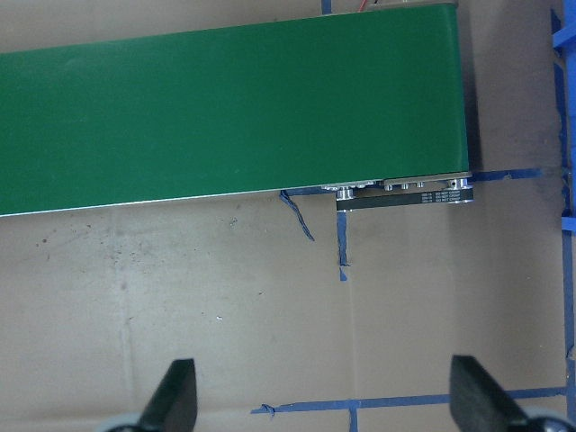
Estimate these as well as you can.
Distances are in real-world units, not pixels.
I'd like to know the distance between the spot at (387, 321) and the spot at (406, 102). 23.2 cm
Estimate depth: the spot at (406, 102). 37.5 cm
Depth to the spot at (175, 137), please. 38.4 cm
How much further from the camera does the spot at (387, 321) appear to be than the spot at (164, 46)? 7.5 cm
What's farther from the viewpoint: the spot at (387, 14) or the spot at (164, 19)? The spot at (164, 19)
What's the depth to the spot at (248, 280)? 45.9 cm
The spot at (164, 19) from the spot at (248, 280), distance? 29.6 cm
